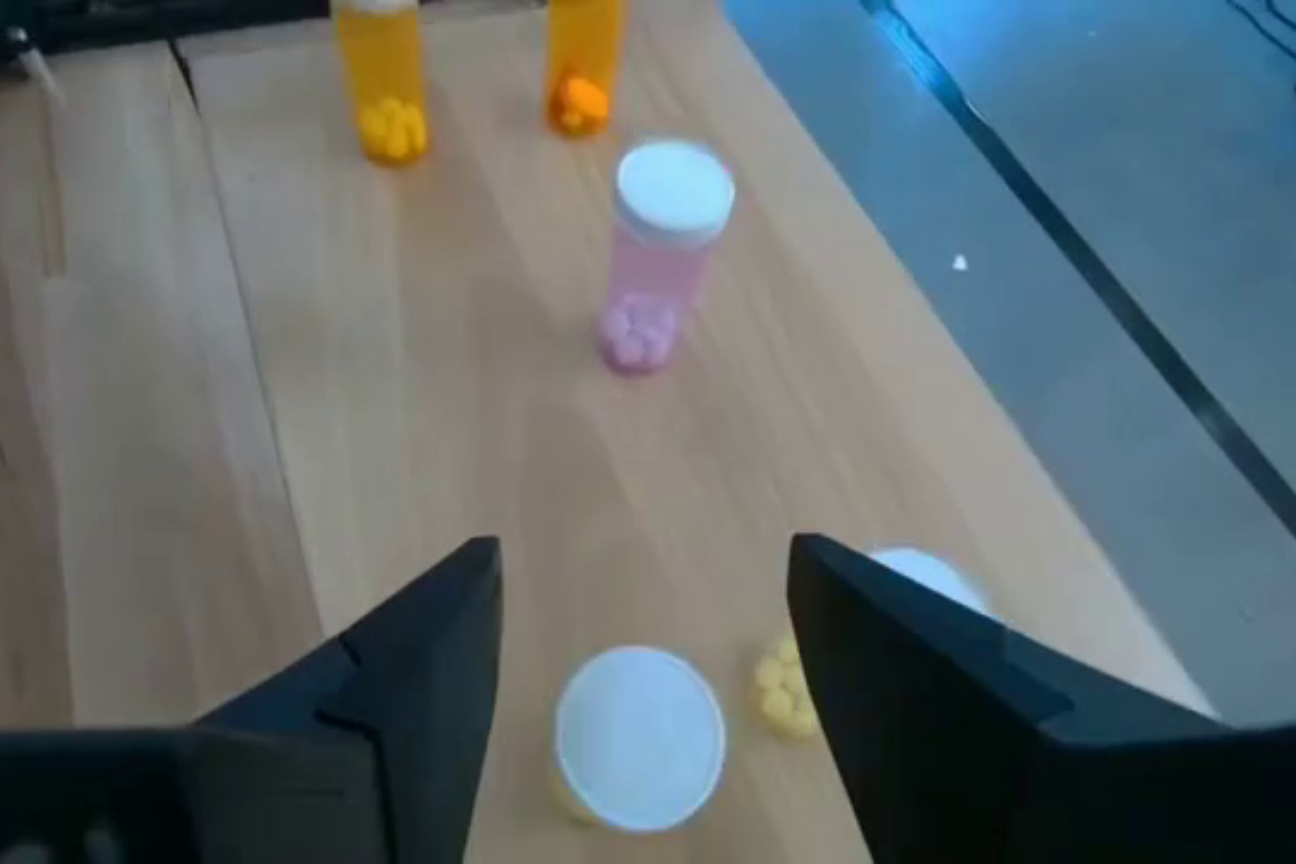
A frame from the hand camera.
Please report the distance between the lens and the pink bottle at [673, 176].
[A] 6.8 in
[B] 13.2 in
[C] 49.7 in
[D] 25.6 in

A

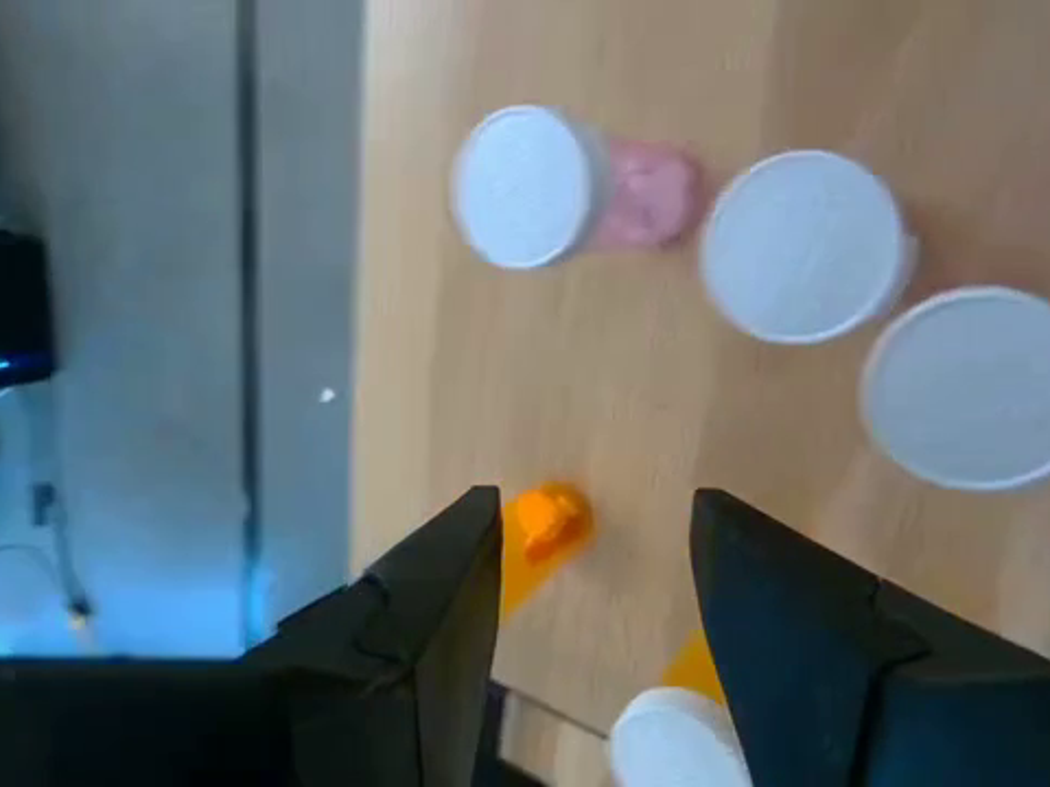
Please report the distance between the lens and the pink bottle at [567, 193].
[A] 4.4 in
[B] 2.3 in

A

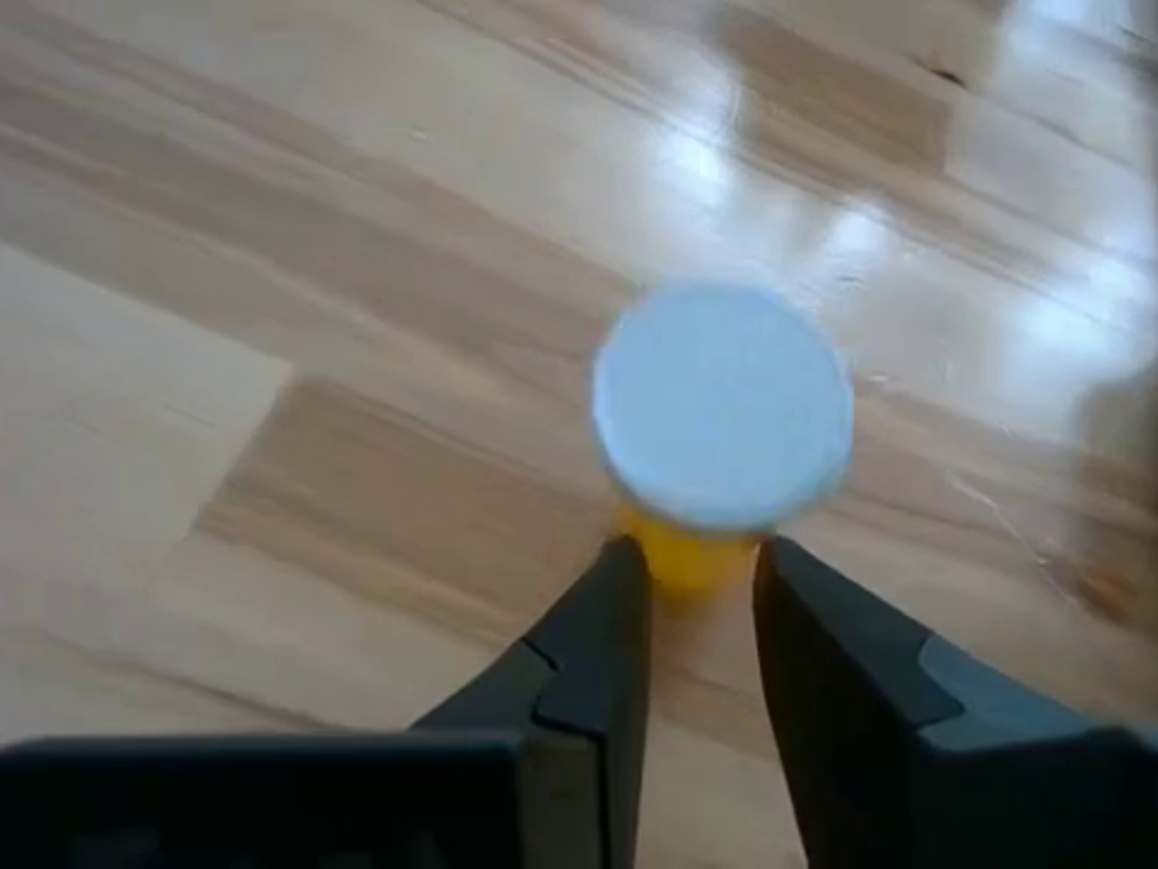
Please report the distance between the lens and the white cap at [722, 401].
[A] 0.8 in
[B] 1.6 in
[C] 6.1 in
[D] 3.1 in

D

